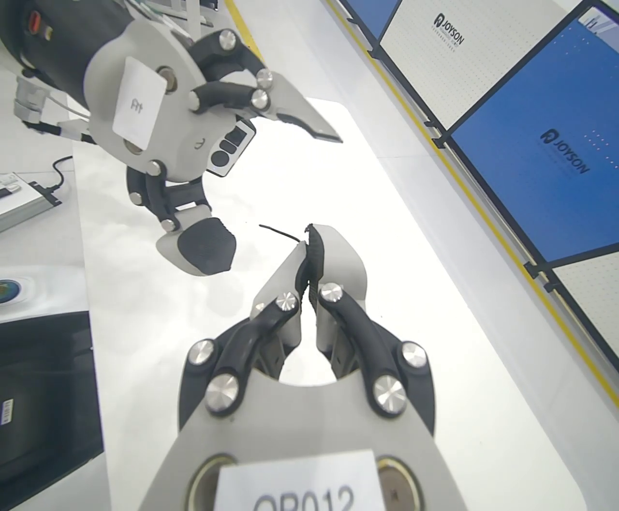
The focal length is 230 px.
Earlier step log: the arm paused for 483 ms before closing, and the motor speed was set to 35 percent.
I need the depth offset of the table at (410,242) relative to the spot at pixel (113,205), please. (in m) Just the number.
0.19

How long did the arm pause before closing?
The arm paused for 483 ms.

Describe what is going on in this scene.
Two robot grippers with gray and black jointed fingers are over a bright white work surface. The nearer gripper has its fingertips close together by a thin black strip, while the other is open at the upper left. Blue and white panels stand along the right side, beyond a yellow floor line.

The table at (410,242) and the spot at pixel (336,14): distance in m? Just the number.
3.36

What is the true 3D distance from the spot at pixel (81,286) to the spot at pixel (410,141) in m? Just the number.
2.33

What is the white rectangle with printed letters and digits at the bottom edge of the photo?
It is a label stuck on the nearer gripper.

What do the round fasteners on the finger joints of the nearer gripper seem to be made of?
They seem to be made of shiny metal.

